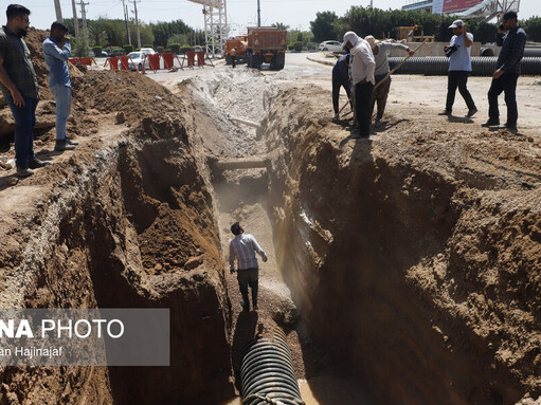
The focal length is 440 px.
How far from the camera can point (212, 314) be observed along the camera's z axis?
7.00 metres

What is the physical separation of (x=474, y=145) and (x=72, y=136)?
22.4ft

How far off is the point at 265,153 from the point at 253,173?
3.74 ft

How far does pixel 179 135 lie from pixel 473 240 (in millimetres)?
6985

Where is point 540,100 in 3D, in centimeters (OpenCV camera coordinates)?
(749, -282, 1215)

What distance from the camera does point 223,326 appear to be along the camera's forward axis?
23.5 feet

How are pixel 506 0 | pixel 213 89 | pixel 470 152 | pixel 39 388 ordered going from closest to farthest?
pixel 39 388 < pixel 470 152 < pixel 213 89 < pixel 506 0

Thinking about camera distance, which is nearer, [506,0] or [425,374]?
[425,374]

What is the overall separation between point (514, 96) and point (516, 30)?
3.49 ft

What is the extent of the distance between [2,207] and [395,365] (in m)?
5.53

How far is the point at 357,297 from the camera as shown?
7.60 meters

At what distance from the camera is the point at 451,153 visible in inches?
244

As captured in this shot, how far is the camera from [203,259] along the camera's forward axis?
7.54 meters

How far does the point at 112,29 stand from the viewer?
58863 millimetres

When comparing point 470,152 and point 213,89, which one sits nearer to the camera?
point 470,152

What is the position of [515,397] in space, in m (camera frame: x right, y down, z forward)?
(2.31, 1.84, 4.11)

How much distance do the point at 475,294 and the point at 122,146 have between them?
20.9 feet

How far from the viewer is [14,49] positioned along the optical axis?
18.3 ft

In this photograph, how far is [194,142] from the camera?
12123 mm

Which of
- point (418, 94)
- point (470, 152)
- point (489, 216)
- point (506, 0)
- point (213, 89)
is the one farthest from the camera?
point (506, 0)

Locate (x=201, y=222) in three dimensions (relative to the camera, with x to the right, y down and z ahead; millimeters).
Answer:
(-1461, 428, 9282)

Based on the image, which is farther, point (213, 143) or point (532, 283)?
point (213, 143)

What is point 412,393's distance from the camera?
5.91m
